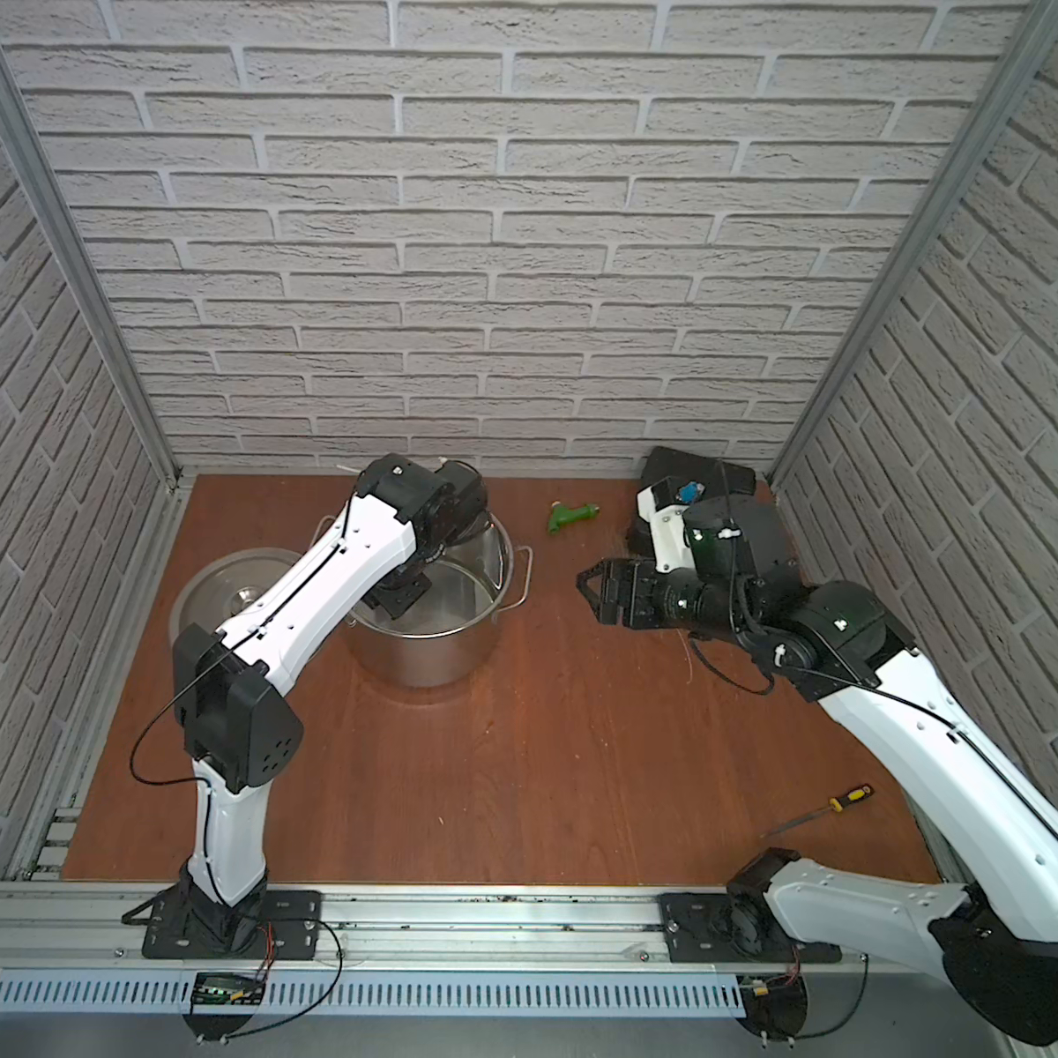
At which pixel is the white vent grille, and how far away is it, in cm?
(160, 994), 71.3 cm
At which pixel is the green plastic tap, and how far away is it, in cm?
(560, 515), 115.5 cm
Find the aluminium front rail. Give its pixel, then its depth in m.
(401, 931), 0.766 m
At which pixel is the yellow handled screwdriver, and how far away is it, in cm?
(834, 807), 84.5 cm
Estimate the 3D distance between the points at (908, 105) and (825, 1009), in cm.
107.1
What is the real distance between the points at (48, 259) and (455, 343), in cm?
59.6
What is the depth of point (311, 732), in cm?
90.6
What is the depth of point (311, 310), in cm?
100.9
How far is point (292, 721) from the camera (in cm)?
51.2
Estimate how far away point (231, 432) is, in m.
1.202
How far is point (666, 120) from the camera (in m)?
0.800
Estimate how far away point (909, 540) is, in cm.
92.5
